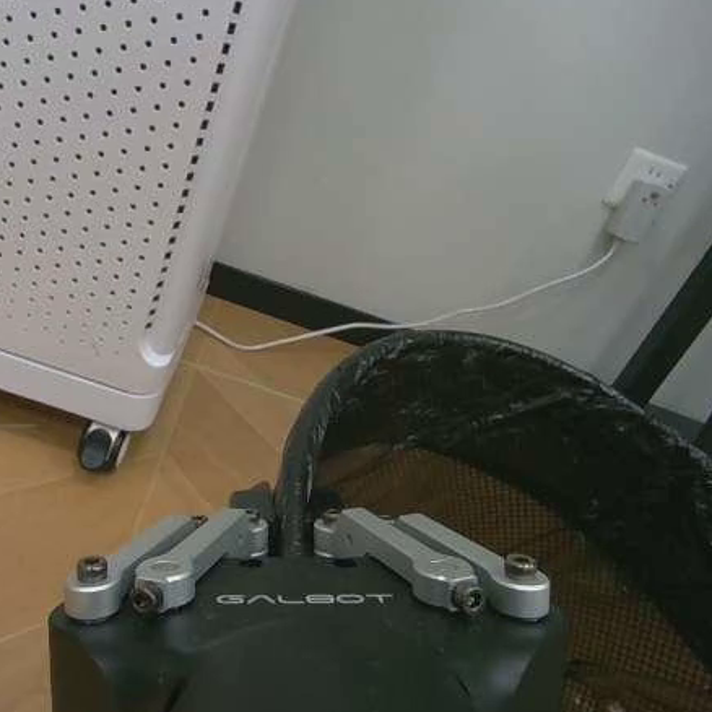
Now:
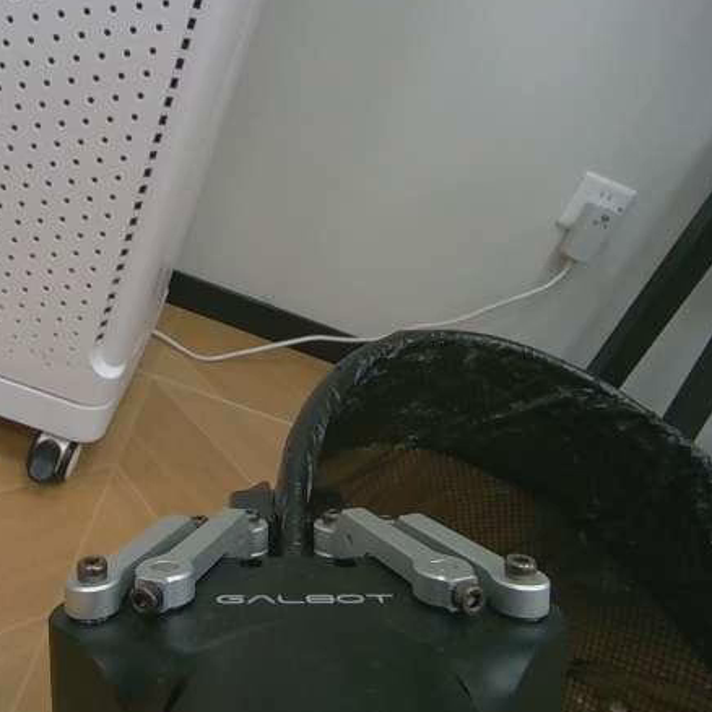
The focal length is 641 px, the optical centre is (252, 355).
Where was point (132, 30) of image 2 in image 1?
[178, 16]
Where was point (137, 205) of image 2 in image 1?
[184, 193]
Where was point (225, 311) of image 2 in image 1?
[264, 301]
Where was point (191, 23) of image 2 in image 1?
[236, 7]
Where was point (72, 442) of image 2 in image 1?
[122, 431]
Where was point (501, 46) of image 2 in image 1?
[543, 22]
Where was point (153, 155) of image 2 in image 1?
[200, 142]
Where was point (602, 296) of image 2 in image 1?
[651, 277]
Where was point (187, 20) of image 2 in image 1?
[233, 3]
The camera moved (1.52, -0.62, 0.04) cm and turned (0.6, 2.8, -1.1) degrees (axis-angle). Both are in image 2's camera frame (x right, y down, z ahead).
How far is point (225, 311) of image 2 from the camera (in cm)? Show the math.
Match in image 1: (264, 301)
Lens distortion: small
With the camera's turn undone = (264, 301) rotated by (-0.6, -2.8, 1.1) degrees = (234, 308)
Disparity in x = 234 − 225 = 9 px, too small to triangulate
Depth by eye ≈ 107.1 cm
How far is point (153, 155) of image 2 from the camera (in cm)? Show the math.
Match in image 1: (200, 142)
Lens distortion: small
With the camera's turn undone = (200, 142) rotated by (-0.6, -2.8, 1.1) degrees = (173, 147)
Disparity in x = 173 − 153 = 20 px
Pixels from centre = 173 − 252 = -79 px
Depth = (focal length × move right − pixels from centre × move ahead) / disparity = (641 × 1.52 − (-79) × 0.04) / 20 = (974.32 − (-3.16)) / 20 = 977.48 / 20 = 48.9 cm
